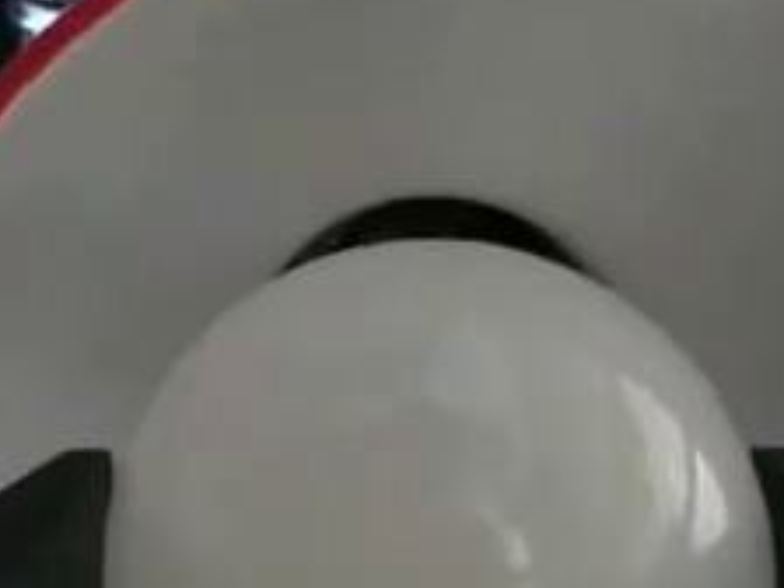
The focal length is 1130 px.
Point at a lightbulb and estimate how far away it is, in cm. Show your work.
Location: (432, 568)
Edge pixels: (106, 581), (775, 581)
Size in the image = 775 - 106 = 669 px
True size ~ 5.6 cm
Distance = focal length * true size / size in the image = 1130 * 5.6 / 669 = 9.5 cm
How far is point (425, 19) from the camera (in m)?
0.117
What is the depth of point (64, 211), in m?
0.121
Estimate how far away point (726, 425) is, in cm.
9.5
